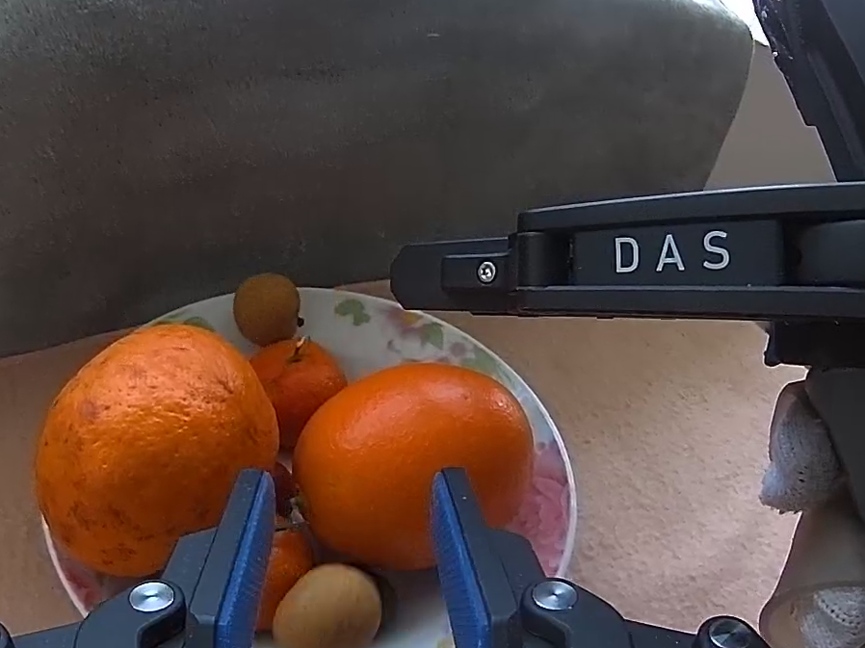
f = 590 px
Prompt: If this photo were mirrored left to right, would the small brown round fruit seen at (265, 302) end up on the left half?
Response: no

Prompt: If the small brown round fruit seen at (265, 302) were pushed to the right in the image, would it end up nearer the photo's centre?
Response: yes

